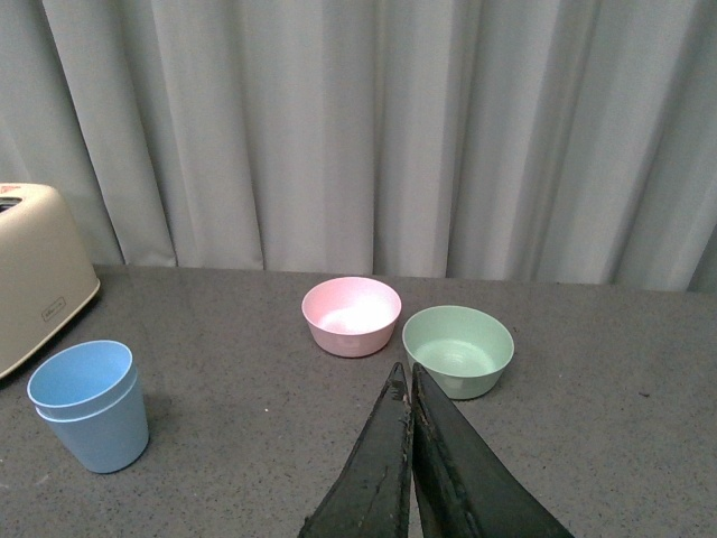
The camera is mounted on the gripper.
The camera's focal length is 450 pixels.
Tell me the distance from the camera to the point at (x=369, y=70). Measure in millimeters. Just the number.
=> 551
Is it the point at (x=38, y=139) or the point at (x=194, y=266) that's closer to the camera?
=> point at (x=38, y=139)
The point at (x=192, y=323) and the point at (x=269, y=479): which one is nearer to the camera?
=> point at (x=269, y=479)
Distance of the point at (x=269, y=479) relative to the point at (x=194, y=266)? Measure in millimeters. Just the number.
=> 425
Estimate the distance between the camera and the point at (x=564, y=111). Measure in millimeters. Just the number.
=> 595
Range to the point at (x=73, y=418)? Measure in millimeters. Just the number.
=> 337
